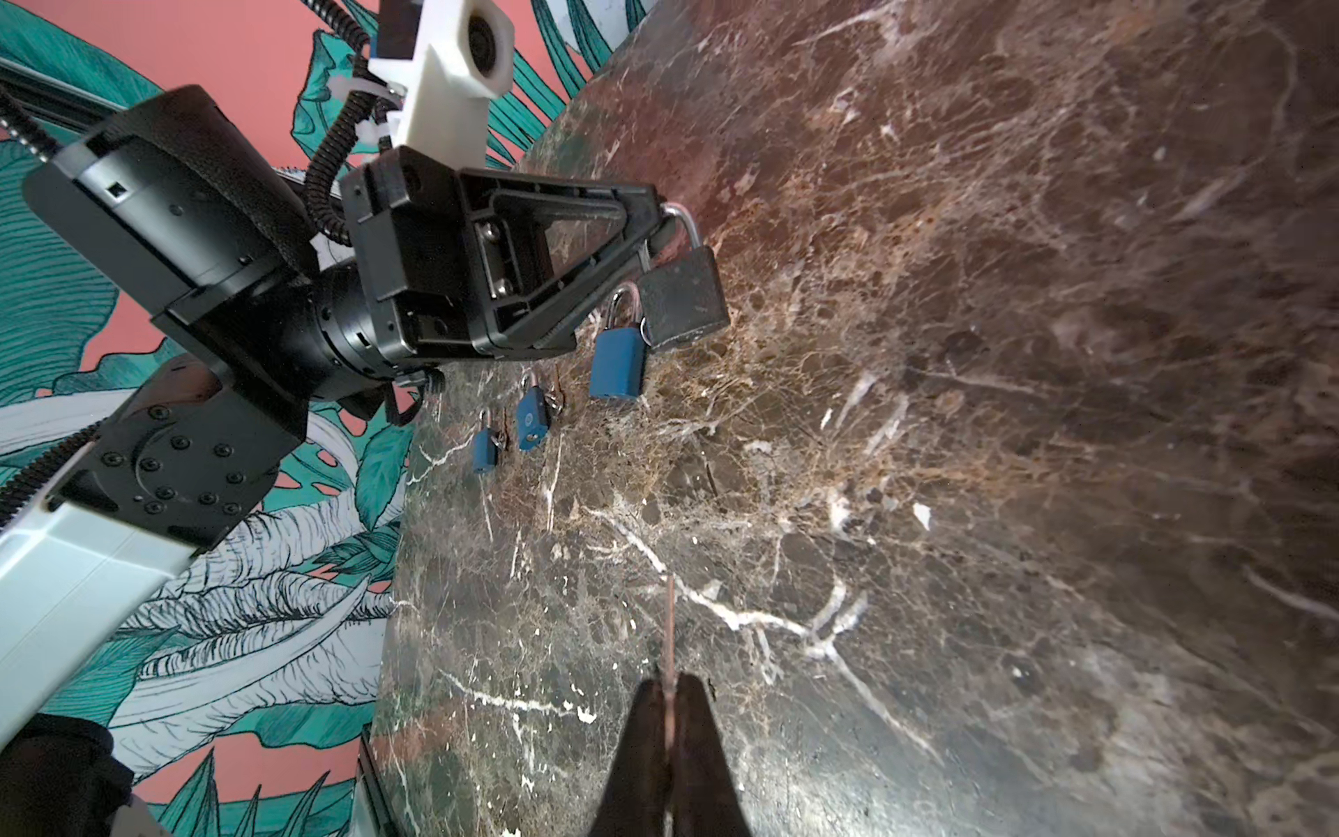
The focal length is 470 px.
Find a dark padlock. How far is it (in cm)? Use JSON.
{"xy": [685, 309], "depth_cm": 17.5}
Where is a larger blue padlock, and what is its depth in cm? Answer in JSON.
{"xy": [532, 413], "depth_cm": 37.6}
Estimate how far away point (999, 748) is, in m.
0.135
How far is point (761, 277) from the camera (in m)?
0.228
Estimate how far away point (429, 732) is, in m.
0.497
